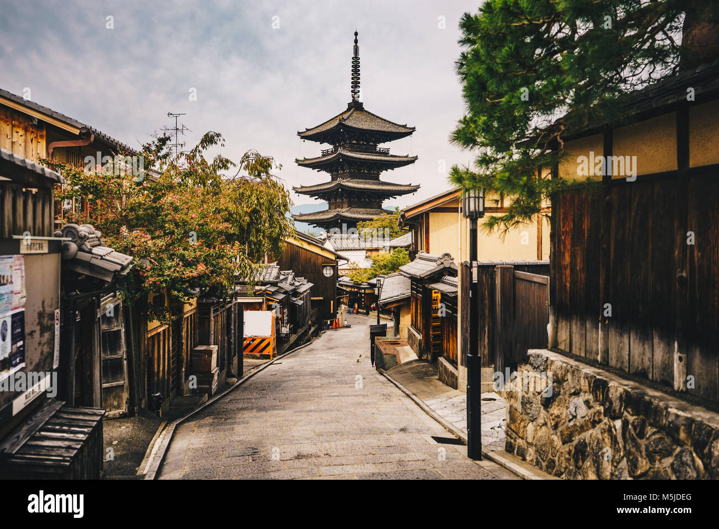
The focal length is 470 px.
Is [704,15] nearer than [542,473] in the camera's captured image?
Yes

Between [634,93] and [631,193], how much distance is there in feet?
3.82

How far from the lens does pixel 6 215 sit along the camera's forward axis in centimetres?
498

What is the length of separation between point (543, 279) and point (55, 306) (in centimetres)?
844

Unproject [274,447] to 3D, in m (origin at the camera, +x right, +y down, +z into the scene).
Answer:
(-1.51, 3.22, 8.30)

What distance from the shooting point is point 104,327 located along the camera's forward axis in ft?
31.0

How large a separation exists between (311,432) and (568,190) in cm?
653

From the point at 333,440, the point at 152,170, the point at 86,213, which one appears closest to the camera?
the point at 333,440

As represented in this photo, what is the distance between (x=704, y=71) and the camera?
4477mm

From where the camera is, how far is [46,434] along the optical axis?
5328 mm

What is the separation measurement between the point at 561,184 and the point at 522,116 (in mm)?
971

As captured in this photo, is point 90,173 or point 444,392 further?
point 444,392

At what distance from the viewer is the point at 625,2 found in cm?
497

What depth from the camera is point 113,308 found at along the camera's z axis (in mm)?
9555

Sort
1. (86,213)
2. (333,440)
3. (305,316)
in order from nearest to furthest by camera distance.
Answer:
(333,440) → (86,213) → (305,316)

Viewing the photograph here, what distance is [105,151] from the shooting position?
13.3m

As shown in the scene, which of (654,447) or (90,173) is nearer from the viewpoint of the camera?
(654,447)

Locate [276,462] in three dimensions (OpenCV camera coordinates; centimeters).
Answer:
(-130, 309, 734)

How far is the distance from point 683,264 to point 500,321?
6.89m

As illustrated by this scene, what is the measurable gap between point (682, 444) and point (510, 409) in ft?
13.1

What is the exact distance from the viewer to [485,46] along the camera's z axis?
5.84m

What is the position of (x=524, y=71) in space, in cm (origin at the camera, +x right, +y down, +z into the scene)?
(201, -235, 573)

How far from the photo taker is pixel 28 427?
5211 millimetres
